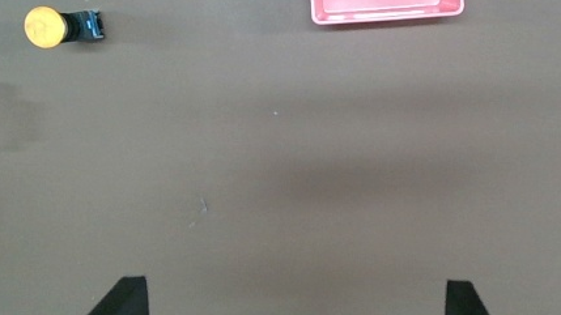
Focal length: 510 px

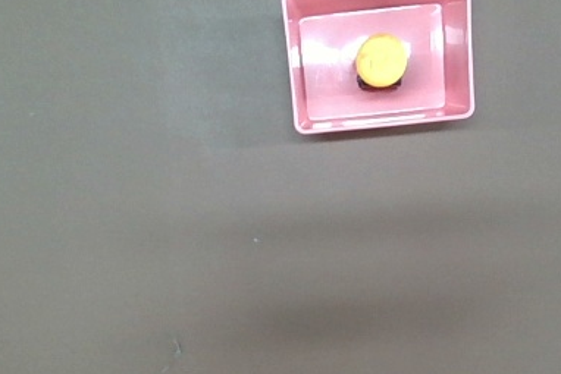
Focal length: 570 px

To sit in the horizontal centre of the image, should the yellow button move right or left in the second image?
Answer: Left.
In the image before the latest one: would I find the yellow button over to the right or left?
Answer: Left.
